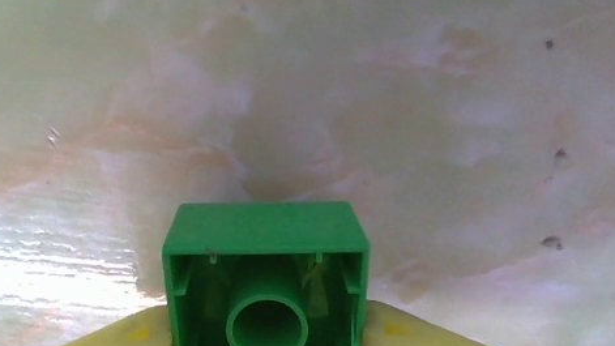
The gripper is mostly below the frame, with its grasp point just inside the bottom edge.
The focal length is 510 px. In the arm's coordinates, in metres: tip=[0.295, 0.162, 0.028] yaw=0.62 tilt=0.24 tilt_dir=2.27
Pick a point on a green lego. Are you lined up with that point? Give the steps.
Green lego: pixel (267, 278)
Where the gripper would land: (266, 331)
Gap right in the image ≈ 0.000 m
Gap up in the image ≈ 0.016 m
Image right, in the arm's axes = (cos(yaw), sin(yaw)) = (cos(0.62), sin(0.62)) = (0.814, 0.581)
Image up, in the arm's axes = (-sin(yaw), cos(yaw)) = (-0.581, 0.814)
Move = gap right × image right + gap up × image up = 0.000 × (0.814, 0.581) + 0.016 × (-0.581, 0.814) = (-0.009, 0.013) m
Target = tip + move = (0.295, 0.162) + (-0.009, 0.013) = (0.286, 0.175) m
Length of the move = √((-0.009)² + 0.013²) = 0.016 m
Lined up (within 0.02 m)? 0.016 < 0.02, so yes
